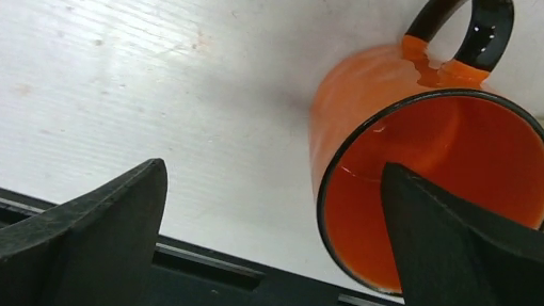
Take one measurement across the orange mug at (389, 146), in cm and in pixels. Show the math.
True size ≈ 7.5 cm
Endpoints: (312, 169), (521, 109)
Size in the image = √((521 − 312)² + (169 − 109)²) = 217 px
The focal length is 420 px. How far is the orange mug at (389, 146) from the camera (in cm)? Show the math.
Depth = focal length × true size / size in the image = 420 × 7.5 / 217 = 14.5 cm
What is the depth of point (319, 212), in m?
0.151
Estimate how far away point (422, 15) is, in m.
0.184
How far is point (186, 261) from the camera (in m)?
0.269
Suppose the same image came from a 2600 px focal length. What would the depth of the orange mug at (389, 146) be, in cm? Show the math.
Depth = focal length × true size / size in the image = 2600 × 7.5 / 217 = 89.9 cm
